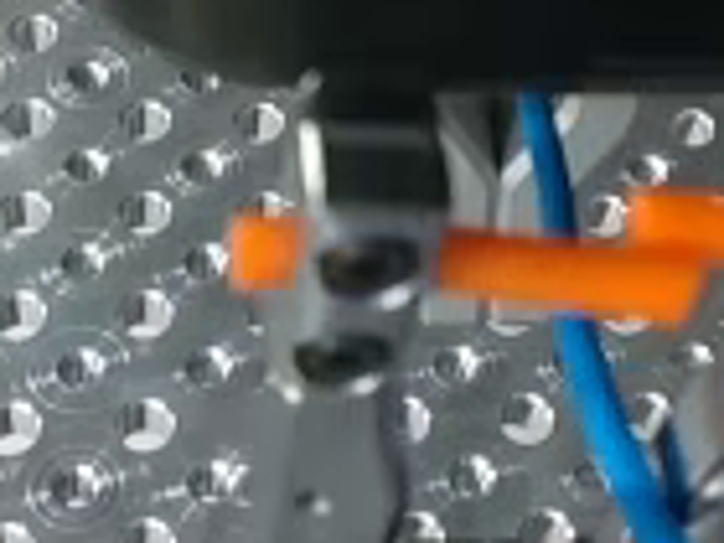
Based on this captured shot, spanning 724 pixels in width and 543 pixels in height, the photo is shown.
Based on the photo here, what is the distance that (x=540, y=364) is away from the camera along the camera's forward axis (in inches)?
10.09

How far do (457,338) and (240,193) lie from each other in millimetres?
45

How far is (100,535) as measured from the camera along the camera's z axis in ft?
0.760

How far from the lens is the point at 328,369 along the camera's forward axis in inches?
2.65

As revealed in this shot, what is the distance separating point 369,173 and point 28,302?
0.201m

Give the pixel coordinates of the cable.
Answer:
(607, 431)

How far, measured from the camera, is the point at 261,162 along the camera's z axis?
0.895ft

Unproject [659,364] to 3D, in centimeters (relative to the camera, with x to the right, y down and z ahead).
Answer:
(4.9, 1.5, 25.8)

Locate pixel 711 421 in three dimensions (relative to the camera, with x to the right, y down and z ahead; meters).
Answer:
(0.019, 0.008, 0.087)

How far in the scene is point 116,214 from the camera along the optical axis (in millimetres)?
263

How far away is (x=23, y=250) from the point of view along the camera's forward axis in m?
0.257

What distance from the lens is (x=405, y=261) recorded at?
61mm

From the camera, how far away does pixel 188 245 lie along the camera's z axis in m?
0.261
